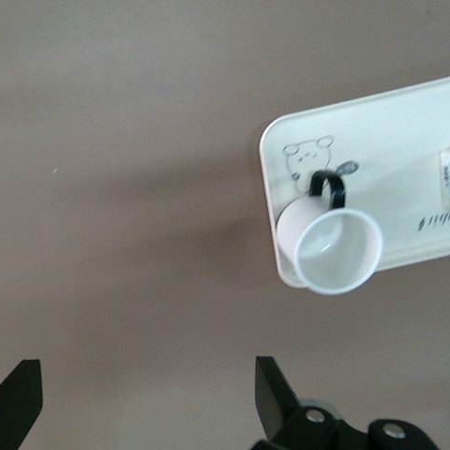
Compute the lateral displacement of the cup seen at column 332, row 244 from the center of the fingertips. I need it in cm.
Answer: 21.3 centimeters right, approximately.
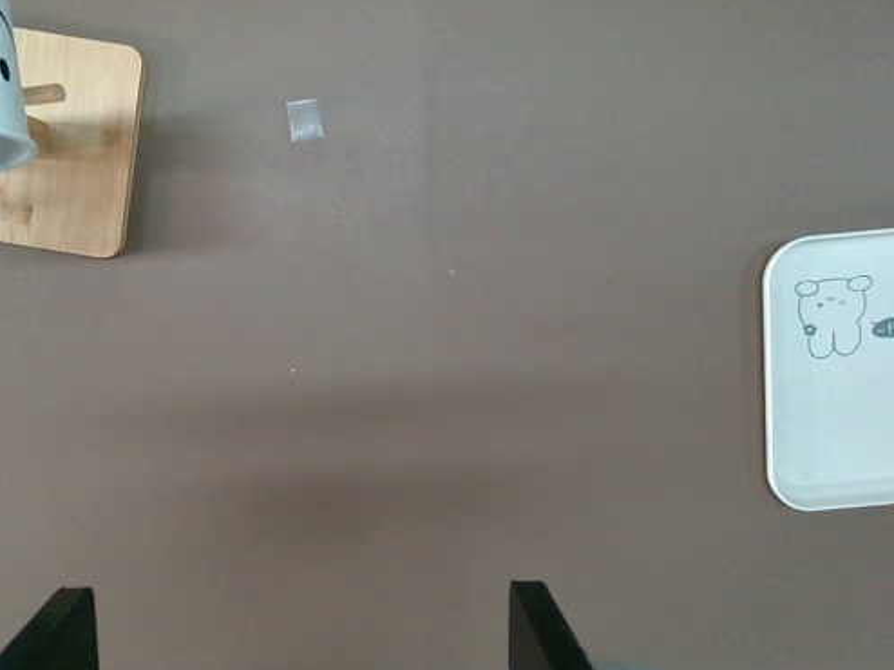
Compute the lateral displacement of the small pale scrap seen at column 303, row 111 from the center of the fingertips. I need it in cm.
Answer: 2.7 centimeters left, approximately.
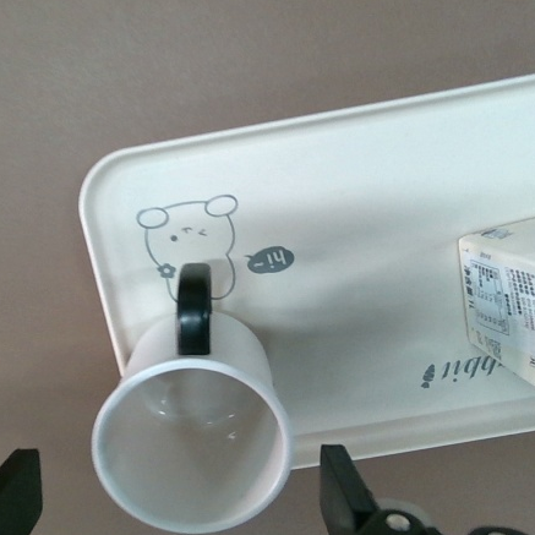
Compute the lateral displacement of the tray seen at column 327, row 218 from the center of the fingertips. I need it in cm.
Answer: 7.7 centimeters right, approximately.
